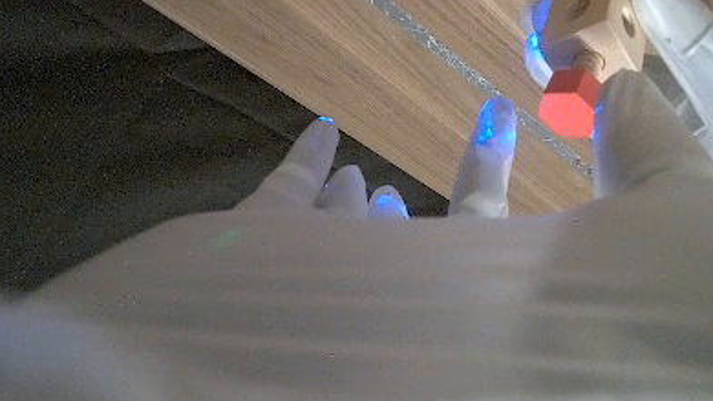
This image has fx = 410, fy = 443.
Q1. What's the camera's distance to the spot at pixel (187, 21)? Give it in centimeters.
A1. Roughly 53.1 cm.

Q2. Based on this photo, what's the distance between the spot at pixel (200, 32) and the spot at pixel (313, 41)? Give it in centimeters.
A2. Roughly 16.6 cm.

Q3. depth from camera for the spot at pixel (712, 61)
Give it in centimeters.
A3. Roughly 13.4 cm.

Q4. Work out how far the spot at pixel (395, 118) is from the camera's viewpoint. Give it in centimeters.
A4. Roughly 53.1 cm.

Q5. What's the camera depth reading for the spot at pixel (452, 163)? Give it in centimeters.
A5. Roughly 57.3 cm.

